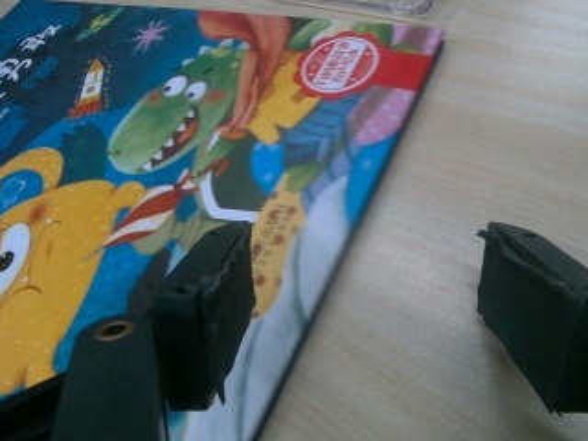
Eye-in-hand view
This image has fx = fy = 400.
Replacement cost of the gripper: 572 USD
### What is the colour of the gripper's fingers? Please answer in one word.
Black

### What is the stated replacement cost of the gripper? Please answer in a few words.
572 USD

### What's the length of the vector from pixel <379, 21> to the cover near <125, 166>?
About 0.128 metres.

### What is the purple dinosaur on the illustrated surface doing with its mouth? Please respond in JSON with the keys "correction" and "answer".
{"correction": "The dinosaur is green, not purple.", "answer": "Its mouth is open, showing its teeth."}

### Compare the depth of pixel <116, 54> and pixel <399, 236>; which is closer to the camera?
Pixel <399, 236>.

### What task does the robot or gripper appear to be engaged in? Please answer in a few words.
Reaching to grasp a picture book

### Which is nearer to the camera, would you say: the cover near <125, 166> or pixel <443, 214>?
Pixel <443, 214>.

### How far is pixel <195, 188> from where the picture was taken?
About 0.154 metres.

